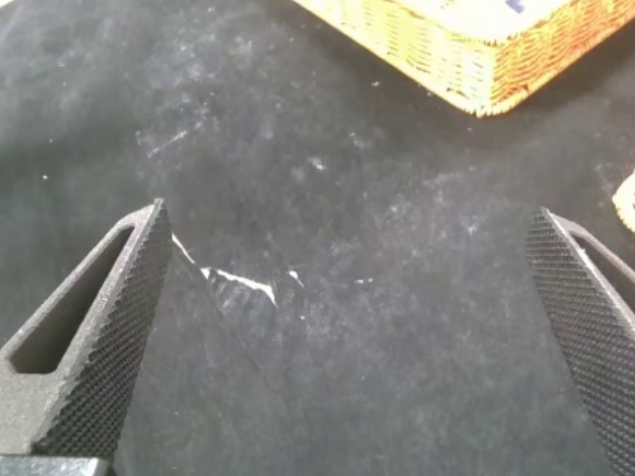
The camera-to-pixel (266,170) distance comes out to 36.6 centimetres.
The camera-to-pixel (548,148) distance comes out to 32.4 centimetres.
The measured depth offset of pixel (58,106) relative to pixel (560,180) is 15.9 centimetres.
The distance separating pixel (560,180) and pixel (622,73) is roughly 10.7 centimetres.
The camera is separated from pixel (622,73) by 34.4 centimetres.
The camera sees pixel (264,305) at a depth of 30.4 centimetres.
